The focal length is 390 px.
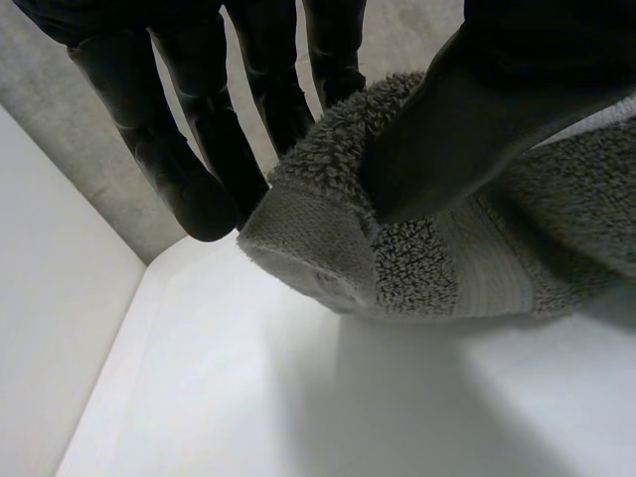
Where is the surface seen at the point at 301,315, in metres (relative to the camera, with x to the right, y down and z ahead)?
(-0.013, 0.056, 0.297)

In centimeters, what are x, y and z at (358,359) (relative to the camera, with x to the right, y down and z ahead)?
(2.3, 6.9, 22.8)

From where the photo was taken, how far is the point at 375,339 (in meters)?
0.23

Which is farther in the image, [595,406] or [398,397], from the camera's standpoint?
[398,397]

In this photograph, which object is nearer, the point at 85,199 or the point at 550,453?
the point at 550,453

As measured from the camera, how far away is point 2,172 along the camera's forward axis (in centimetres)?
47.1

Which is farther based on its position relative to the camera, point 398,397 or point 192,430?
point 192,430

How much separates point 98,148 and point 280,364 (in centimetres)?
51.2

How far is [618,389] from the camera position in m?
0.14

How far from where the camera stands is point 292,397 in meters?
0.23

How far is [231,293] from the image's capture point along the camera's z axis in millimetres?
403

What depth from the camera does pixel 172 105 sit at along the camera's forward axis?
1.946 ft

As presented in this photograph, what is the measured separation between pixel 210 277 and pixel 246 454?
0.28 meters

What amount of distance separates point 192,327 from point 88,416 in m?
0.12

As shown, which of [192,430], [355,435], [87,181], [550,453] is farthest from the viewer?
[87,181]

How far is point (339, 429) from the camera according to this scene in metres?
0.20

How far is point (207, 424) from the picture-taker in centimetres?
25.7

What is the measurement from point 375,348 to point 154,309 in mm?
349

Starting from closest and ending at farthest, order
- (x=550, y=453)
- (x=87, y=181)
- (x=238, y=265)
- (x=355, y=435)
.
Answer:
1. (x=550, y=453)
2. (x=355, y=435)
3. (x=238, y=265)
4. (x=87, y=181)

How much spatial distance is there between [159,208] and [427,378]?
57.2 centimetres

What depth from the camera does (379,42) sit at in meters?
0.62

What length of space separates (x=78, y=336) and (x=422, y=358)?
392 mm

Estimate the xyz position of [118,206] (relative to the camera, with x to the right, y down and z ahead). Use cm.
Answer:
(-32.8, -5.8, 63.6)
